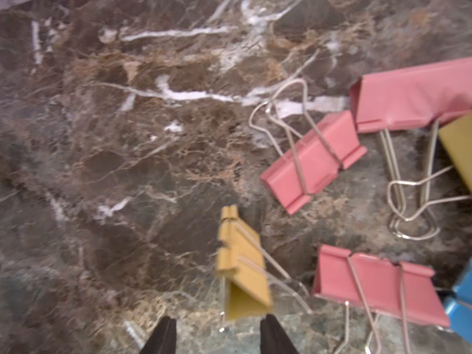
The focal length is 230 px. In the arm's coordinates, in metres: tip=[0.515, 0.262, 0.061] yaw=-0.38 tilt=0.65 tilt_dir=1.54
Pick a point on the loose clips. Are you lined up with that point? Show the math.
Loose clips: pixel (382, 289)
Where the gripper would land if lowered vertically: (233, 301)
Offset right in the picture ~ 0.073 m
Offset up in the picture ~ 0.014 m
Picture right, in the arm's axes = (cos(yaw), sin(yaw)) = (cos(-0.38), sin(-0.38)) = (0.929, -0.371)
Picture up, in the arm's axes = (-sin(yaw), cos(yaw)) = (0.371, 0.929)
Move = offset right * picture right + offset up * picture up = 0.073 * (0.929, -0.371) + 0.014 * (0.371, 0.929) = (0.073, -0.014) m
New position = tip + move = (0.515, 0.262) + (0.073, -0.014) = (0.588, 0.248) m
Length of the move = sqrt(0.073**2 + (-0.014)**2) = 0.074 m
Lined up (within 0.02 m)? 0.074 >= 0.02, so no
